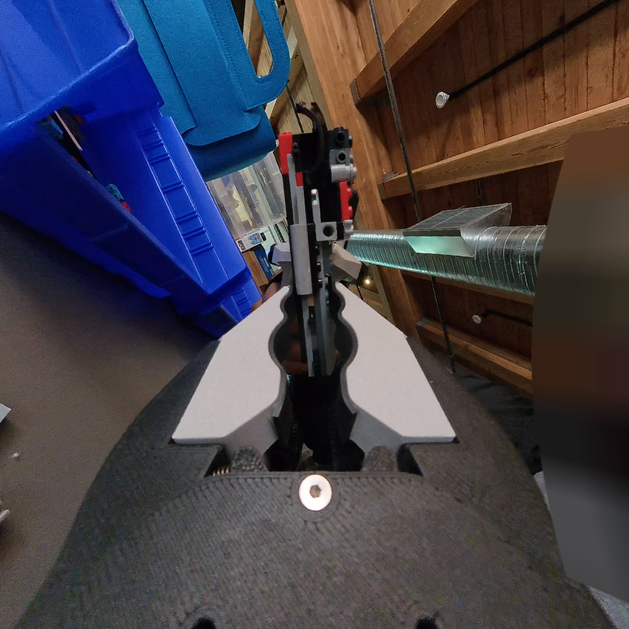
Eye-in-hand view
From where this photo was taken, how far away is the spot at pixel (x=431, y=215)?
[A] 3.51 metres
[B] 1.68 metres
[A]
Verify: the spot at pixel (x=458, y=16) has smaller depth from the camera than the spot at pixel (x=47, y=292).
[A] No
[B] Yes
[A]
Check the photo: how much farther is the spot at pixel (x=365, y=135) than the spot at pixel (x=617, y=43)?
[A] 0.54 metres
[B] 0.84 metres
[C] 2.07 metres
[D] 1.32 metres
[C]
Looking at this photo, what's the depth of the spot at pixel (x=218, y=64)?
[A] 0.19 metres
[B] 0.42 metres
[B]
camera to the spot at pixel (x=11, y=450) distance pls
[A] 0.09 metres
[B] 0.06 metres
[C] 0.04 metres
[A]
